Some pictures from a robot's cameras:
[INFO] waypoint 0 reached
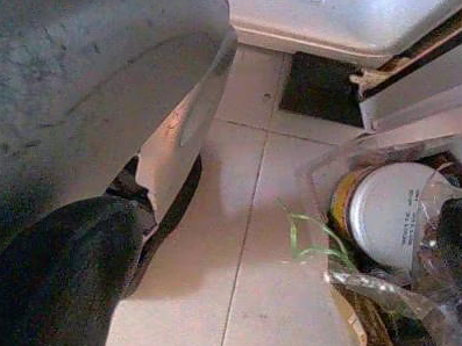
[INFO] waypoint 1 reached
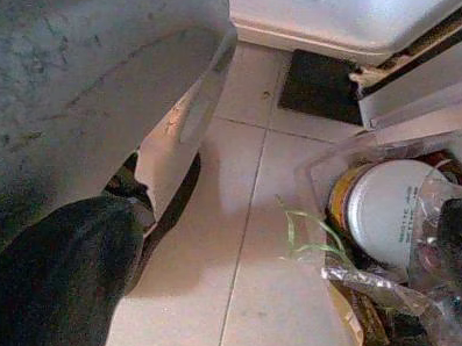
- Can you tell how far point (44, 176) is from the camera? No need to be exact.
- 9 cm
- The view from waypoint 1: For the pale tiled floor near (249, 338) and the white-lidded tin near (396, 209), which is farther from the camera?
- The pale tiled floor
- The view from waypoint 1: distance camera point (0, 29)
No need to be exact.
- 7 cm
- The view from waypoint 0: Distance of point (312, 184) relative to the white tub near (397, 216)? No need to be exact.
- 10 cm
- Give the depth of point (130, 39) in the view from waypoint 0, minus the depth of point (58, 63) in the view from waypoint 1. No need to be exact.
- 3 cm
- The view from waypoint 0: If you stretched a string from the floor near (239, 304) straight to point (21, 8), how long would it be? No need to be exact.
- 52 cm
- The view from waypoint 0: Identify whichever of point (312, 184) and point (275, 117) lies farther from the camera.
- Point (275, 117)
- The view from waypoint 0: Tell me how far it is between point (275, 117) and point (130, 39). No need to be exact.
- 47 cm
